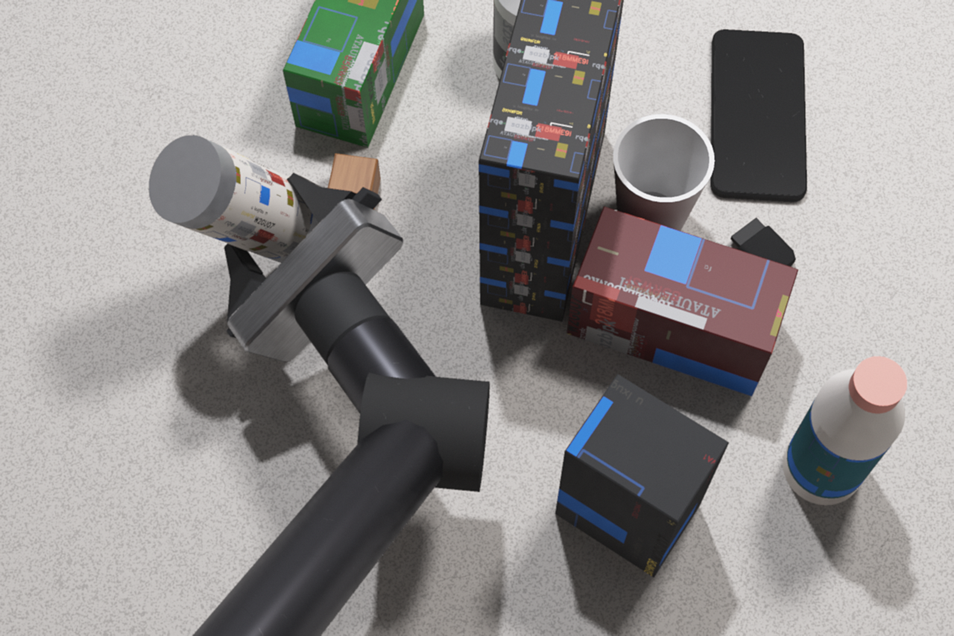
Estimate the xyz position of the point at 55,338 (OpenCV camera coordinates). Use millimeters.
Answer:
(-291, 14, 1014)

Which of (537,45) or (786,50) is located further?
(786,50)

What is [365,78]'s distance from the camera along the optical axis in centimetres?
100.9

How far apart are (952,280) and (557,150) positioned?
1.148 ft

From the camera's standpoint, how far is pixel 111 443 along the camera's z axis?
983mm

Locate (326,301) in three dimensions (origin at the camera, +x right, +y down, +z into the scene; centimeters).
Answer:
(-9.0, -1.0, 88.6)

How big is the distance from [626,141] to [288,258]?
24.5cm

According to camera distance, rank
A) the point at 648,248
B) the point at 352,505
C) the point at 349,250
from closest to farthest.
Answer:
the point at 352,505 < the point at 349,250 < the point at 648,248

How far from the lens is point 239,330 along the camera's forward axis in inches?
35.77

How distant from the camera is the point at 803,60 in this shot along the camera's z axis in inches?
43.01

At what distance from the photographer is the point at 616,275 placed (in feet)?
3.103

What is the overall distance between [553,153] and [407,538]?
278mm

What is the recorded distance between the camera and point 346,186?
102.5cm

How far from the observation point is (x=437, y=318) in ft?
3.341

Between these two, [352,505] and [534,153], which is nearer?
[352,505]

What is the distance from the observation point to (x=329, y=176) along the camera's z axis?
106.4 cm

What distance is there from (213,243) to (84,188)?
0.106 m
